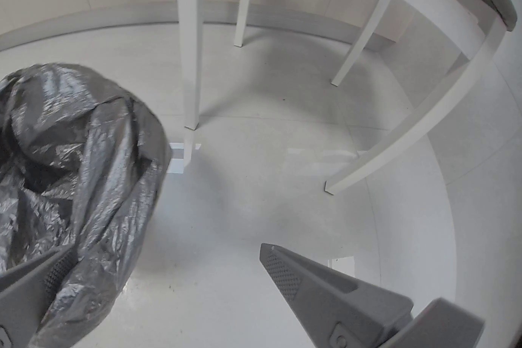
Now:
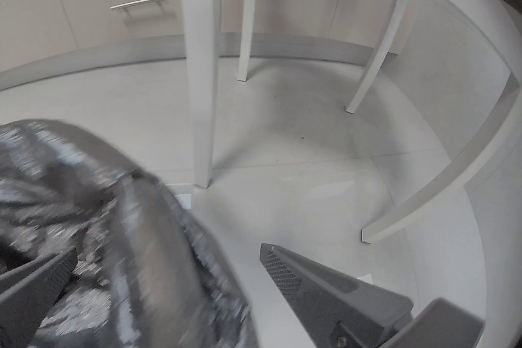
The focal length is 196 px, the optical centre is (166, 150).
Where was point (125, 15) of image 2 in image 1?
out of view
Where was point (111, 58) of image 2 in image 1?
[120, 18]
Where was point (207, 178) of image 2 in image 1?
[194, 122]
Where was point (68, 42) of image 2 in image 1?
[80, 2]
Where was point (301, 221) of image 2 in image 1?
[271, 165]
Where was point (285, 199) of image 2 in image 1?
[260, 146]
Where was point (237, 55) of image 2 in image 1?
[234, 23]
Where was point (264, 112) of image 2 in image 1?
[253, 74]
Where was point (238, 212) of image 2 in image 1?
[218, 151]
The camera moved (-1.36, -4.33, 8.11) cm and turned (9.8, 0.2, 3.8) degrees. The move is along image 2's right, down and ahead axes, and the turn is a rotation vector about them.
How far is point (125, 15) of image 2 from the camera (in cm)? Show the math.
In image 1: out of view, so can't triangulate
Estimated depth ≈ 49.2 cm
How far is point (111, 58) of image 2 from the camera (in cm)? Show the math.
In image 1: (120, 18)
Lens distortion: too large to triangulate
Estimated depth ≈ 65.5 cm
